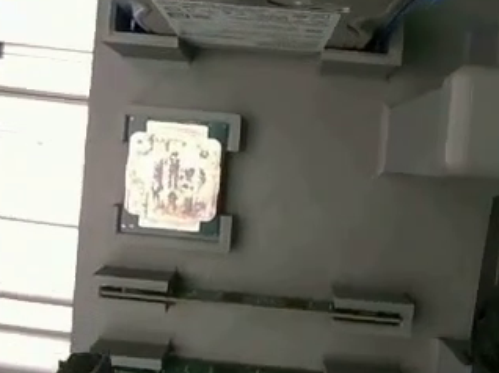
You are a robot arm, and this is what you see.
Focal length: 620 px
1. To grasp the processor chip seen at 174,160, what opening width is needed (cm)? Round it. Answer in JSON.
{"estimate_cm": 4}
